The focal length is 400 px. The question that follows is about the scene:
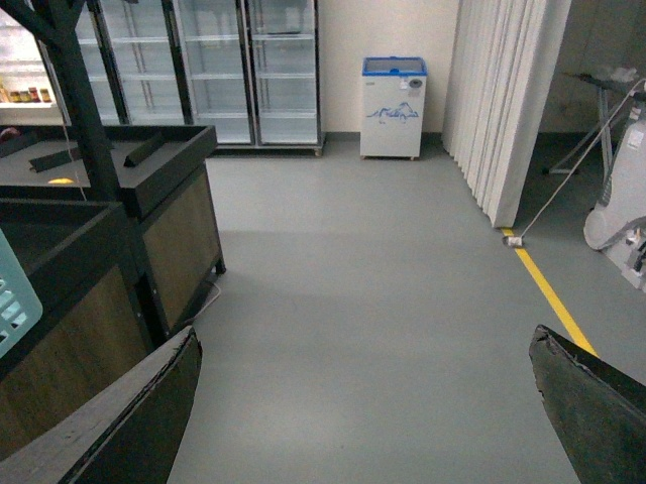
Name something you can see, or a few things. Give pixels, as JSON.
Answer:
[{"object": "cooler shelves", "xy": [20, 106]}, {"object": "small white chest freezer", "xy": [394, 107]}]

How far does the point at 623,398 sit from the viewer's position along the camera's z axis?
0.239 feet

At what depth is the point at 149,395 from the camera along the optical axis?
2.99 inches

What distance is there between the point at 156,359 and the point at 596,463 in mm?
91

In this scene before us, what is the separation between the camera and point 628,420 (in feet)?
0.233

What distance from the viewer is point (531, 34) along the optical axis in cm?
169.5

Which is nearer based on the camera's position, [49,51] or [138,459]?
[138,459]

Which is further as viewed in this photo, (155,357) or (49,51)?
(49,51)

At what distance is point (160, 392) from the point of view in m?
0.080

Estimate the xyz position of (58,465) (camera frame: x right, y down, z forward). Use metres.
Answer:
(-0.040, 0.033, 0.059)

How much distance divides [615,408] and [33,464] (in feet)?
0.323

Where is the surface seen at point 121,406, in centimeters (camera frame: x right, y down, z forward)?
(-3.6, 2.9, 7.1)

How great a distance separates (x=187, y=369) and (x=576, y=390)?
0.274 feet

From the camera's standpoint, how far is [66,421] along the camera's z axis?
6.6 cm

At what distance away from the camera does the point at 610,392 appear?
75mm

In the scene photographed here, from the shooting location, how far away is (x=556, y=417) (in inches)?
3.50
